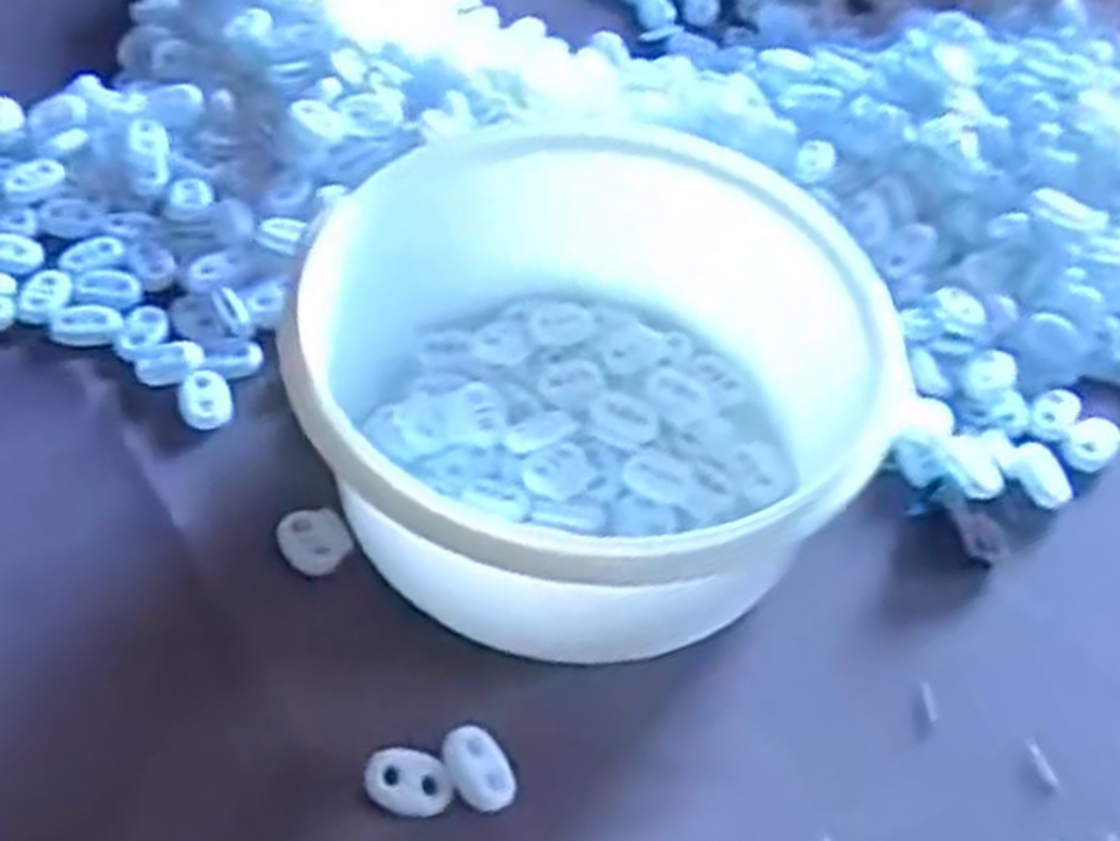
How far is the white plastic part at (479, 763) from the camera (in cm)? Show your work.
Edges: (460, 726), (497, 811)
True size ≈ 2.4 cm
Apparent size = √((497 - 460)² + (811 - 726)²) = 93 px
Focal length ≈ 1150 px
Depth = focal length · true size / apparent size = 1150 · 2.4 / 93 = 29.7 cm
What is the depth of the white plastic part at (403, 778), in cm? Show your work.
Edges: (363, 785), (452, 785)
True size ≈ 2.3 cm
Apparent size = 452 - 363 = 89 px
Depth = focal length · true size / apparent size = 1150 · 2.3 / 89 = 29.7 cm
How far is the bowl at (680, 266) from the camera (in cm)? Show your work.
Edges: (286, 393), (915, 393)
True size ≈ 18.5 cm
Apparent size = 915 - 286 = 629 px
Depth = focal length · true size / apparent size = 1150 · 18.5 / 629 = 33.8 cm
